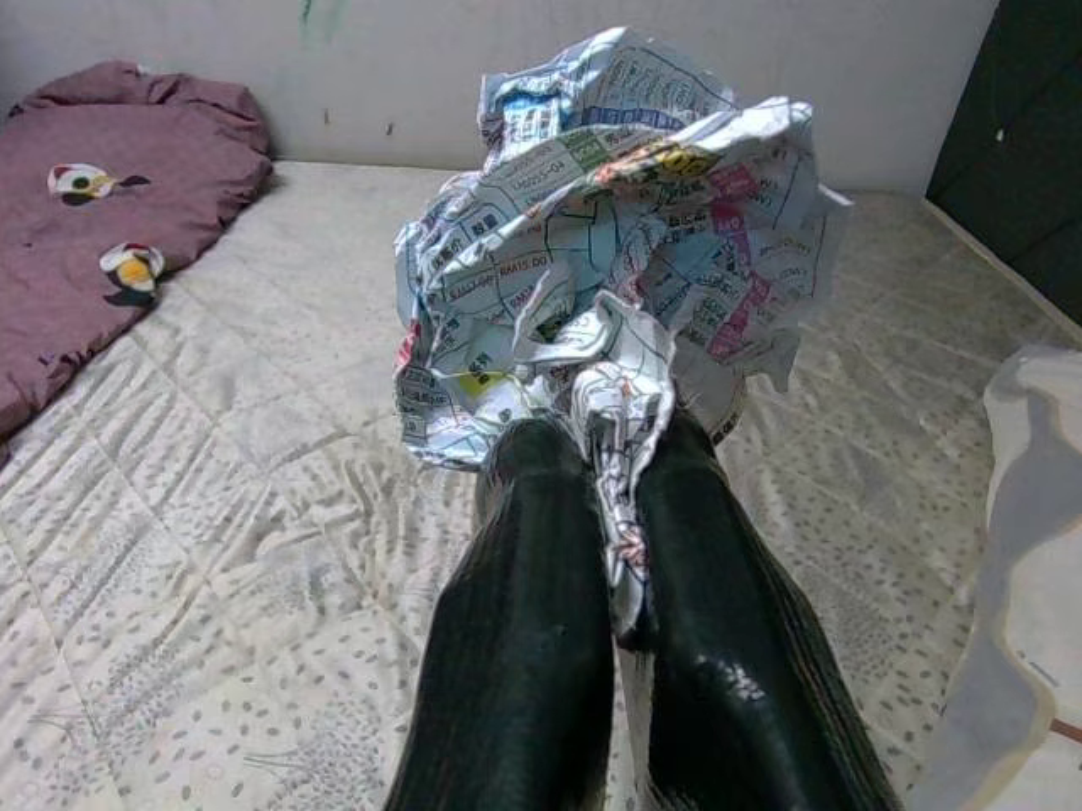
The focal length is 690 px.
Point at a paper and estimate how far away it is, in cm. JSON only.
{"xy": [636, 249], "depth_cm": 10.8}
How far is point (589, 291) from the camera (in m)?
0.107
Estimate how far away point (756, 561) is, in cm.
6.4
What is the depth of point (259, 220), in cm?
103.7
